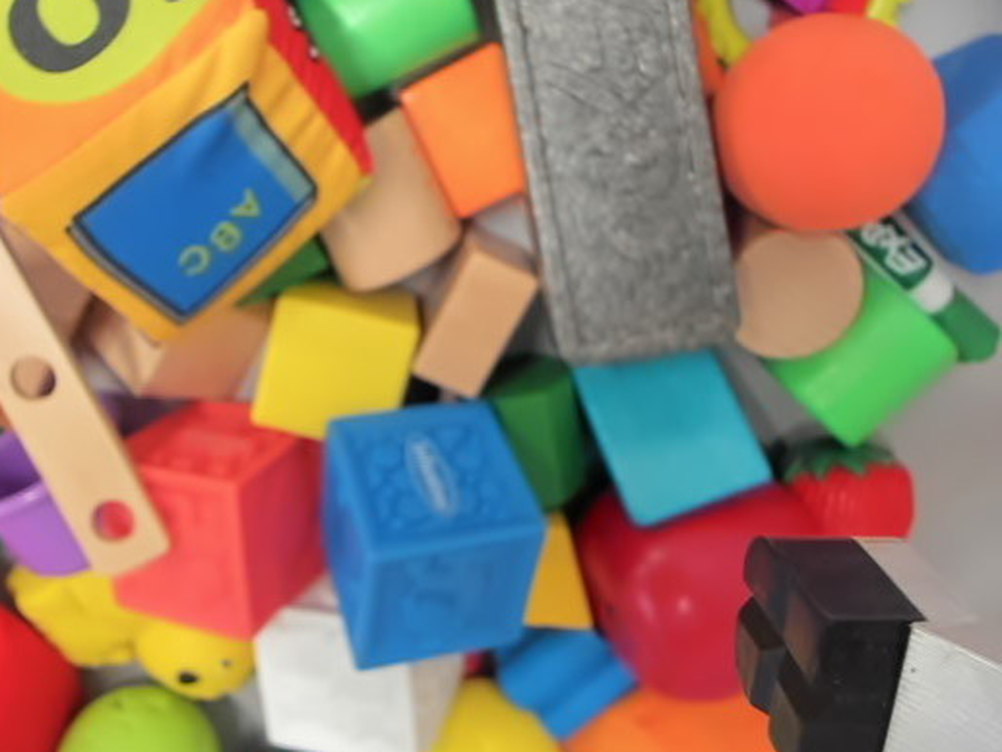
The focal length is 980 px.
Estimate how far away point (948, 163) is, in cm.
28.6
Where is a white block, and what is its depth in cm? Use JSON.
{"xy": [328, 708], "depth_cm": 32.7}
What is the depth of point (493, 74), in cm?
30.3
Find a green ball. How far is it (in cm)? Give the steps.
Pixel: (142, 725)
Edges: (72, 725), (210, 725)
Apparent size = 210 − 72 = 138 px
Real size ≈ 4.9 cm
Depth = focal length × real size / apparent size = 980 × 4.9 / 138 = 34.8 cm
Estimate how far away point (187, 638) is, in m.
0.341
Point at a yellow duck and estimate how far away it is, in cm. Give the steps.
Pixel: (78, 615)
Edges: (7, 583), (237, 687)
Apparent size = √((237 − 7)² + (687 − 583)²) = 252 px
Real size ≈ 9.0 cm
Depth = focal length × real size / apparent size = 980 × 9.0 / 252 = 35.0 cm
